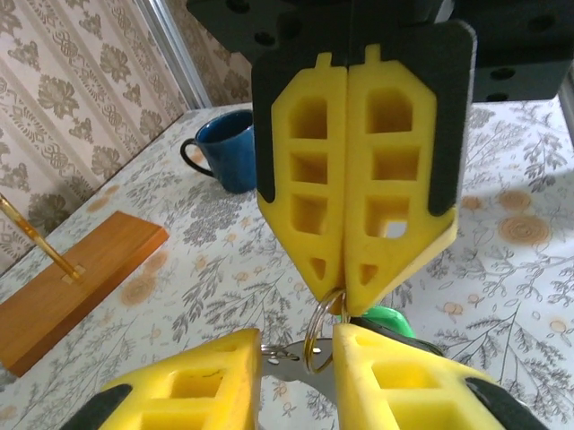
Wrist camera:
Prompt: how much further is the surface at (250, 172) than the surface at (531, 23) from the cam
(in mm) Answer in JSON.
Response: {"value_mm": 375}

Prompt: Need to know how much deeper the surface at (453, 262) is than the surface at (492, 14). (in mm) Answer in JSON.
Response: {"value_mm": 216}

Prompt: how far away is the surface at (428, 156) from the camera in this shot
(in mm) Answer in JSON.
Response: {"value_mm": 76}

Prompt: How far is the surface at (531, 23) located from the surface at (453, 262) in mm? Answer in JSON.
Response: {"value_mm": 247}

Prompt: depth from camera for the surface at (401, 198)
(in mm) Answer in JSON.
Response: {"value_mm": 82}

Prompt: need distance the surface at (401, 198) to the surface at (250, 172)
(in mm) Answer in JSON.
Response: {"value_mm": 396}

